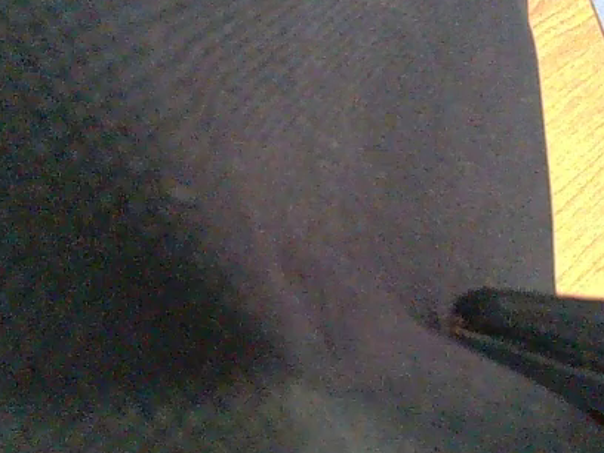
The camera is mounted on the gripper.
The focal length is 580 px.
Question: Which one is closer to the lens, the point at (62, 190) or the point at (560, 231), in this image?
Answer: The point at (62, 190).

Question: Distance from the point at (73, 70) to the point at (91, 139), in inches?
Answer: 0.4 inches.

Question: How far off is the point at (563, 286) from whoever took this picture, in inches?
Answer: 12.0 inches.

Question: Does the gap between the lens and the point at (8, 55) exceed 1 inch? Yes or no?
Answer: Yes.

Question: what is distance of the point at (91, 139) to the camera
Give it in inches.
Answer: 3.2 inches.

